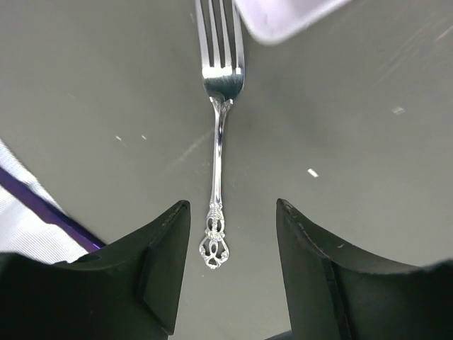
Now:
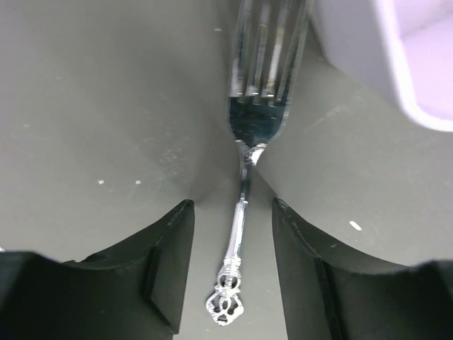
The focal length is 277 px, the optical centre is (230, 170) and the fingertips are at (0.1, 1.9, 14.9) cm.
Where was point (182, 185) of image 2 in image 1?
[175, 137]
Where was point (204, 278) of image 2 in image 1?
[195, 222]
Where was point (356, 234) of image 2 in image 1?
[314, 180]
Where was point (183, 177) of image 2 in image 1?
[175, 131]
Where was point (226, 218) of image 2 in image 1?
[208, 163]
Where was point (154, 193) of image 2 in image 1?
[155, 146]
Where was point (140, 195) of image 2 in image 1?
[146, 149]
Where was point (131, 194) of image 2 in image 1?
[139, 149]
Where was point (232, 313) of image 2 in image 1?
[220, 257]
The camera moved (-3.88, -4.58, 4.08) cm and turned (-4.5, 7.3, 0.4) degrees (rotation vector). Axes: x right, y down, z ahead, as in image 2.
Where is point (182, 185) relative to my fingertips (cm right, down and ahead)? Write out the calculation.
In image 1: (175, 137)
Lens distortion: small
Without the rotation = (175, 137) rotated by (4.5, -7.3, -0.4) degrees = (136, 114)
Disparity in y = 114 − 185 = -71 px
Pixels from centre = 114 − 170 = -56 px
Depth = (focal length × move down − pixels from centre × move ahead) ÷ disparity = (277 × (-4.58) − (-56) × 4.08) ÷ (-71) = (-1268.66 − (-228.48)) ÷ (-71) = -1040.18 ÷ (-71) = 14.7 cm
Right of the camera = (x − centre x) × depth ÷ focal length = (182 − 230) × 14.7 ÷ 277 = -2.5 cm
Down from the camera = (y − centre y) × depth ÷ focal length = (185 − 170) × 14.7 ÷ 277 = 0.8 cm
From the fingertips = (right, down, depth) − fingertips = (-2.5, 0.8, 14.7) − (0.1, 1.9, 14.9) = (-2.6, -1.1, -0.2) cm
If I closed now, would that point be between the fingertips? maybe
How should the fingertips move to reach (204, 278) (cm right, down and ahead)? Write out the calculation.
In image 1: (195, 222)
Lens distortion: small
Without the rotation = (195, 222) rotated by (4.5, -7.3, -0.4) degrees = (159, 201)
Disparity in y = 201 − 278 = -77 px
Pixels from centre = 201 − 170 = 31 px
Depth = (focal length × move down − pixels from centre × move ahead) ÷ disparity = (277 × (-4.58) − 31 × 4.08) ÷ (-77) = (-1268.66 − 126.48) ÷ (-77) = -1395.14 ÷ (-77) = 18.1 cm
Right of the camera = (x − centre x) × depth ÷ focal length = (204 − 230) × 18.1 ÷ 277 = -1.7 cm
Down from the camera = (y − centre y) × depth ÷ focal length = (278 − 170) × 18.1 ÷ 277 = 7.1 cm
From the fingertips = (right, down, depth) − fingertips = (-1.7, 7.1, 18.1) − (0.1, 1.9, 14.9) = (-1.8, 5.2, 3.2) cm
If I closed now, would that point be between the fingertips? no
